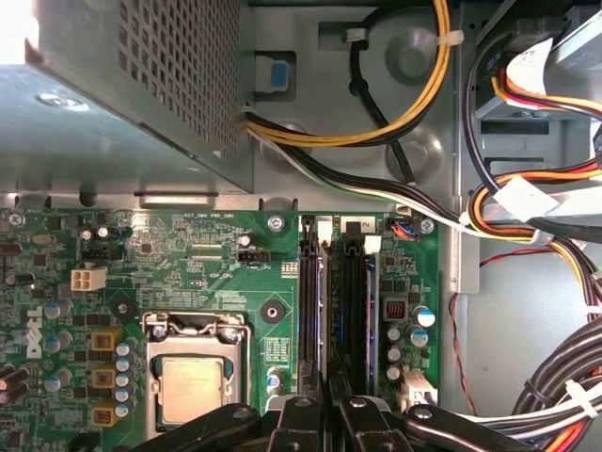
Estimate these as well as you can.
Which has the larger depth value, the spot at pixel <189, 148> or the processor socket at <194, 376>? The processor socket at <194, 376> is further.
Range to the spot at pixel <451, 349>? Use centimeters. Close to 18.6 centimeters.
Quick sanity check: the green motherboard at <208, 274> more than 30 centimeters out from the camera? Nope
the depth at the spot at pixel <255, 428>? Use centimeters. Approximately 9.6 centimeters.
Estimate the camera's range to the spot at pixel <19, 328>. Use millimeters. Somewhere near 187 millimeters.
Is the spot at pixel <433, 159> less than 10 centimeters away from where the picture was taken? Nope
